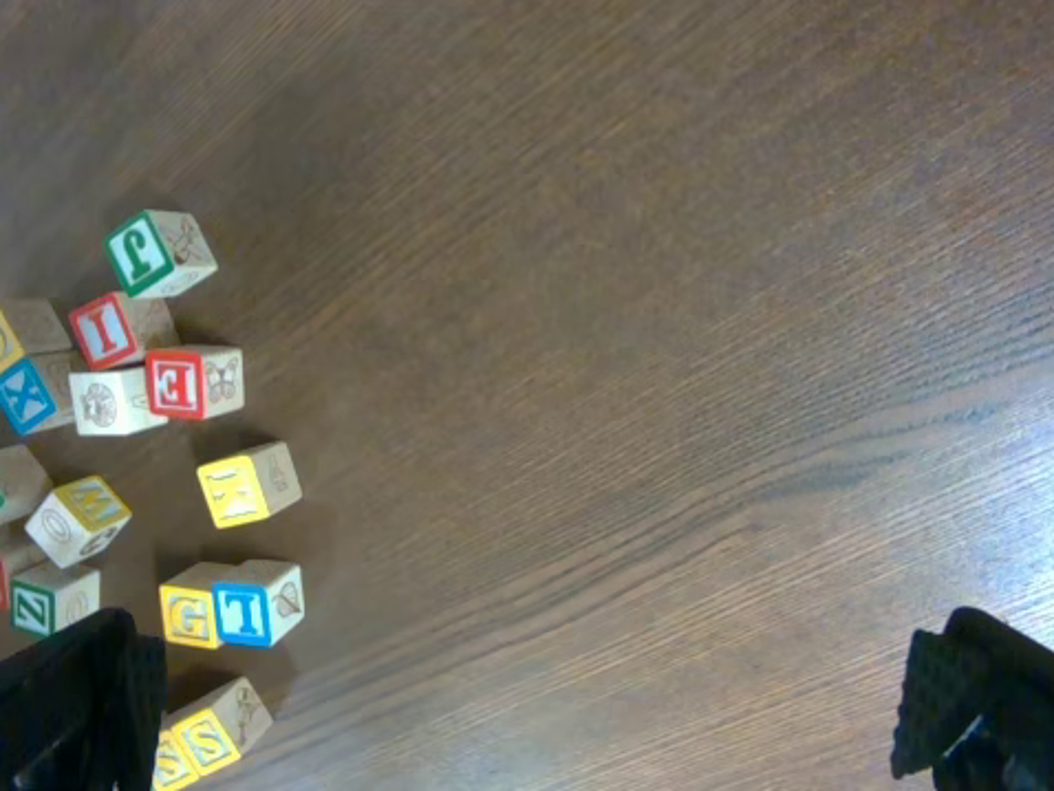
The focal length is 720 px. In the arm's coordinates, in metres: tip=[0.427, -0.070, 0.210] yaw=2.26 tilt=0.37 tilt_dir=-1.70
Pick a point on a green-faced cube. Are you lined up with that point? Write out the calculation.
Green-faced cube: pixel (162, 258)
Going straight down, the gripper lands at: (633, 397)
Offset right in the image ~ -0.204 m
Offset up in the image ~ 0.057 m
Image right, in the arm's axes = (cos(yaw), sin(yaw)) = (cos(2.26), sin(2.26)) = (-0.636, 0.772)
Image up, in the arm's axes = (-sin(yaw), cos(yaw)) = (-0.772, -0.636)
Move = offset right * image right + offset up * image up = -0.204 * (-0.636, 0.772) + 0.057 * (-0.772, -0.636) = (0.086, -0.194) m
Target = tip + move = (0.427, -0.070) + (0.086, -0.194) = (0.513, -0.264) m
Length of the move = sqrt(0.086**2 + (-0.194)**2) = 0.212 m
Lined up (within 0.02 m)? 0.212 >= 0.02, so no
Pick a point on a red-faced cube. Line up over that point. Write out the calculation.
Red-faced cube: pixel (197, 371)
Going straight down, the gripper lands at: (633, 397)
Offset right in the image ~ -0.191 m
Offset up in the image ~ 0.007 m
Image right, in the arm's axes = (cos(yaw), sin(yaw)) = (cos(2.26), sin(2.26)) = (-0.636, 0.772)
Image up, in the arm's axes = (-sin(yaw), cos(yaw)) = (-0.772, -0.636)
Move = offset right * image right + offset up * image up = -0.191 * (-0.636, 0.772) + 0.007 * (-0.772, -0.636) = (0.116, -0.152) m
Target = tip + move = (0.427, -0.070) + (0.116, -0.152) = (0.543, -0.222) m
Length of the move = sqrt(0.116**2 + (-0.152)**2) = 0.191 m
Lined up to begin with (within 0.02 m)? 0.191 >= 0.02, so no
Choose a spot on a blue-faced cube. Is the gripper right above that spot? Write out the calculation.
Blue-faced cube: pixel (261, 602)
Going straight down, the gripper lands at: (633, 397)
Offset right in the image ~ -0.166 m
Offset up in the image ~ -0.101 m
Image right, in the arm's axes = (cos(yaw), sin(yaw)) = (cos(2.26), sin(2.26)) = (-0.636, 0.772)
Image up, in the arm's axes = (-sin(yaw), cos(yaw)) = (-0.772, -0.636)
Move = offset right * image right + offset up * image up = -0.166 * (-0.636, 0.772) + (-0.101) * (-0.772, -0.636) = (0.184, -0.064) m
Target = tip + move = (0.427, -0.070) + (0.184, -0.064) = (0.611, -0.134) m
Length of the move = sqrt(0.184**2 + (-0.064)**2) = 0.195 m
Lined up (within 0.02 m)? 0.195 >= 0.02, so no
